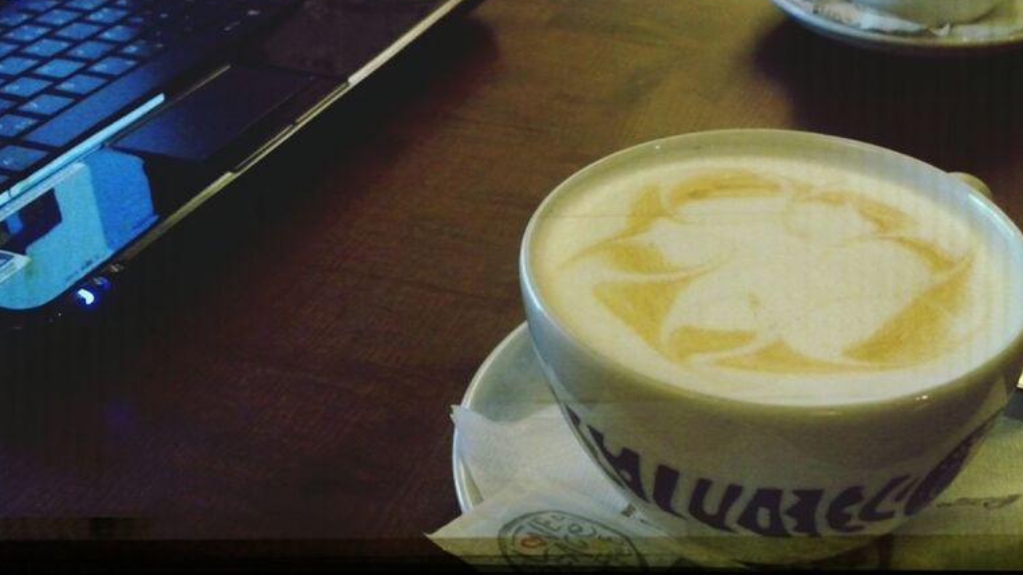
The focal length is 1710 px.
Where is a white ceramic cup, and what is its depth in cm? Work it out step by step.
Position in the image: (779, 440)
Edges: (549, 385), (1014, 385)
Size in pixels = 1014 - 549 = 465 px
Real size ≈ 10.3 cm
Depth = focal length · real size / size in pixels = 1710 · 10.3 / 465 = 37.9 cm
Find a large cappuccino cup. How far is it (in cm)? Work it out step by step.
Position in the image: (775, 331)
Edges: (528, 306), (1022, 361)
Size in pixels = √((1022 - 528)² + (361 - 306)²) = 497 px
Real size ≈ 11.3 cm
Depth = focal length · real size / size in pixels = 1710 · 11.3 / 497 = 38.9 cm
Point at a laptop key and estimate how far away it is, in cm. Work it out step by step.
Position in the image: (114, 98)
Edges: (28, 141), (196, 51)
Size in pixels = √((196 - 28)² + (141 - 51)²) = 191 px
Real size ≈ 6.1 cm
Depth = focal length · real size / size in pixels = 1710 · 6.1 / 191 = 54.6 cm
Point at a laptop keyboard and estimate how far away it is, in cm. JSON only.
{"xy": [95, 52], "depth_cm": 56.8}
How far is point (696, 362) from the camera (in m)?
0.379
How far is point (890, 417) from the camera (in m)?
0.365
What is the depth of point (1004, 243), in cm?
40.9
